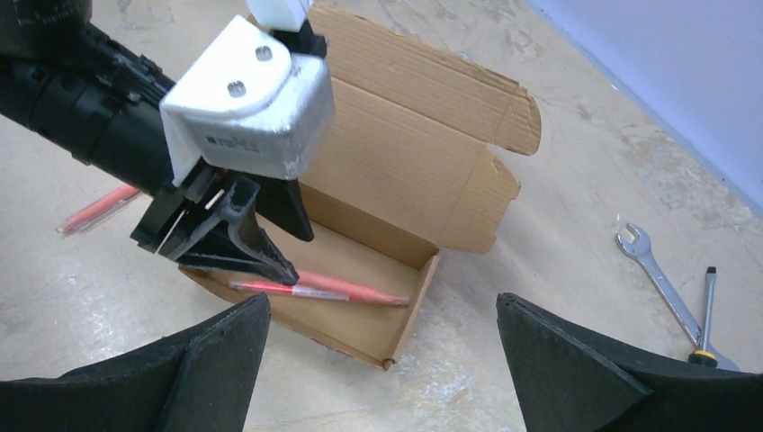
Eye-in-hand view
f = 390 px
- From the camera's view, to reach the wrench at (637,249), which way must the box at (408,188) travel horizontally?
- Right.
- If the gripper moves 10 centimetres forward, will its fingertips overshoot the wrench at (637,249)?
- No.
